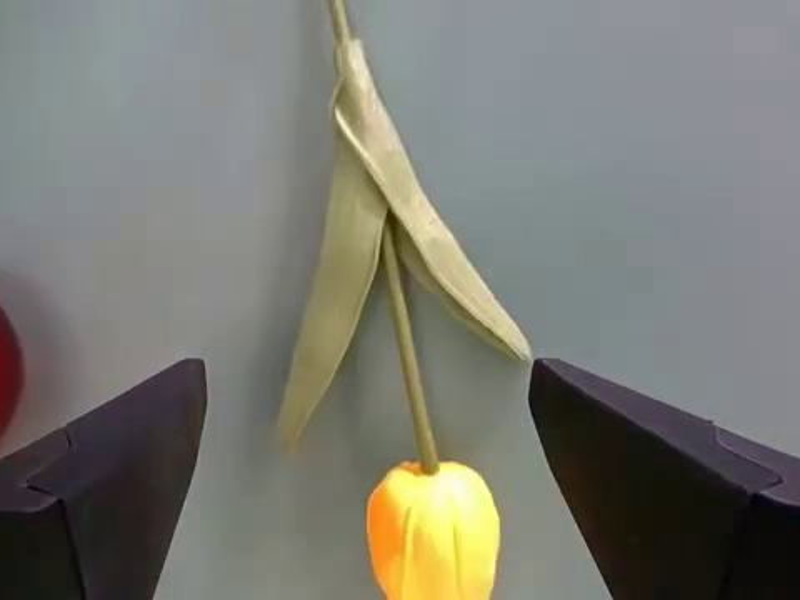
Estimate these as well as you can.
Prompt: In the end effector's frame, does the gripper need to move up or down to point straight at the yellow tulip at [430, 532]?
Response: down

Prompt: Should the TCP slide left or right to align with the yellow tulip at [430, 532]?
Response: right

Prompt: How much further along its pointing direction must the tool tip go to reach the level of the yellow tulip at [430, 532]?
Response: around 0.6in

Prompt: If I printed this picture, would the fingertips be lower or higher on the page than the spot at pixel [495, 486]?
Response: higher

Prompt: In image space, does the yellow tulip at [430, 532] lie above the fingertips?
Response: no

